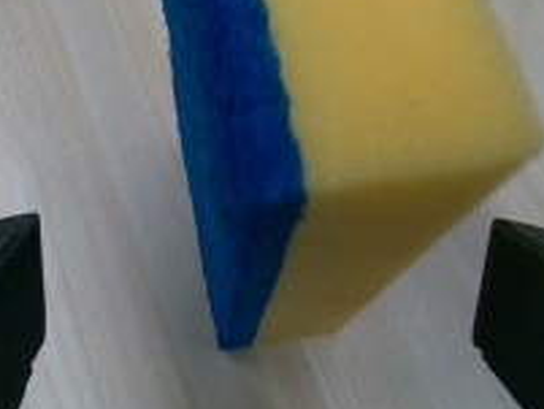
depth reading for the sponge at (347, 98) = 2.5 in
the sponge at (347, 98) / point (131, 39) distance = 5.9 in
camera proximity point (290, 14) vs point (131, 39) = point (290, 14)
